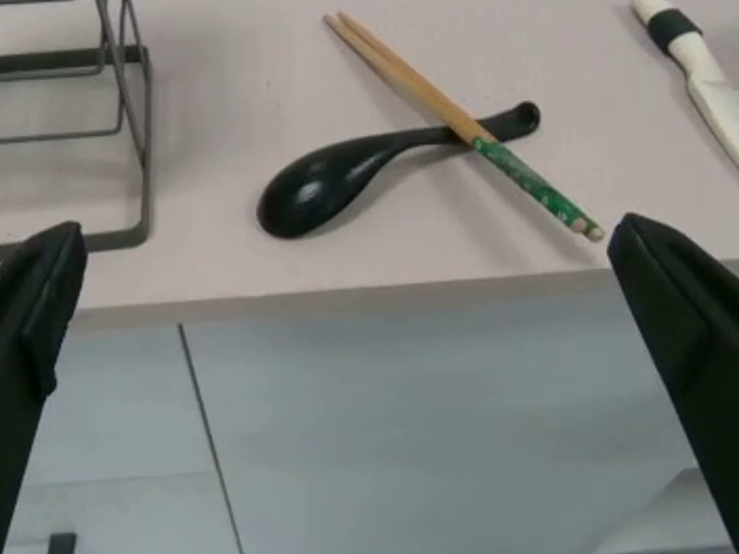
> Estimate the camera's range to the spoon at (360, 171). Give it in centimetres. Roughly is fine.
31 centimetres
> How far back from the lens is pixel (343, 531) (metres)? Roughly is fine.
0.61 metres
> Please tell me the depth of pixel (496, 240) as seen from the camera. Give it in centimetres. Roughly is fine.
31 centimetres
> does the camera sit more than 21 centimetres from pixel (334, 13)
yep
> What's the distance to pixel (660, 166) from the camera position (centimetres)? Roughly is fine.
35 centimetres
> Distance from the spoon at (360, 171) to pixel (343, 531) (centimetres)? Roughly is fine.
41 centimetres
